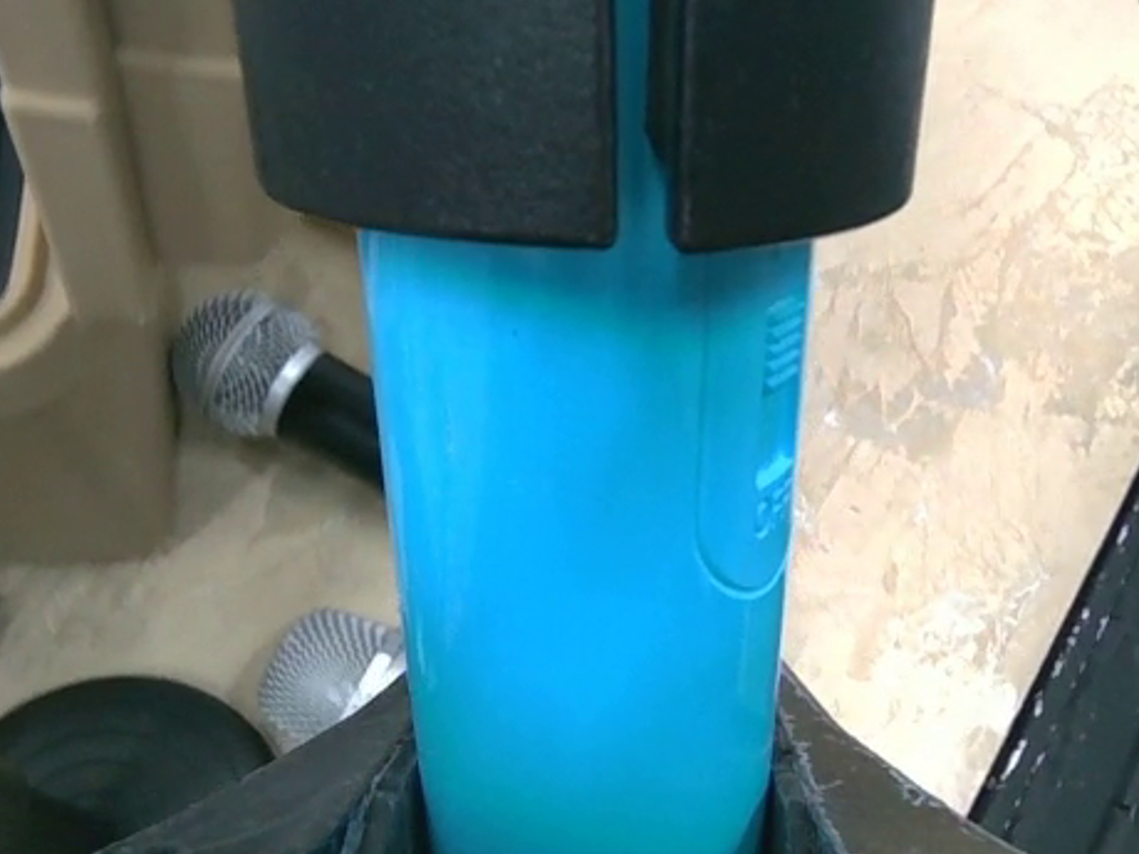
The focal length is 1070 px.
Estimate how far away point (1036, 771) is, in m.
0.40
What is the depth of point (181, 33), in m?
0.16
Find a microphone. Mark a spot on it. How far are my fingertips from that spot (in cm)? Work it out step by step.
Where the fingertips would meet: at (615, 655), depth ≈ 14.8 cm
Microphone: at (258, 377), depth ≈ 36.2 cm
Forward = object depth − fingertip depth = 36.2 − 14.8 = 21.4 cm
Right of the fingertips ≈ -13.3 cm
Down from the fingertips ≈ -5.9 cm
Straight-line distance = √(forward² + right² + down²) = √(21.4² + (-13.3)² + (-5.9)²) = 25.9 cm
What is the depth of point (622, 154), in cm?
6.6
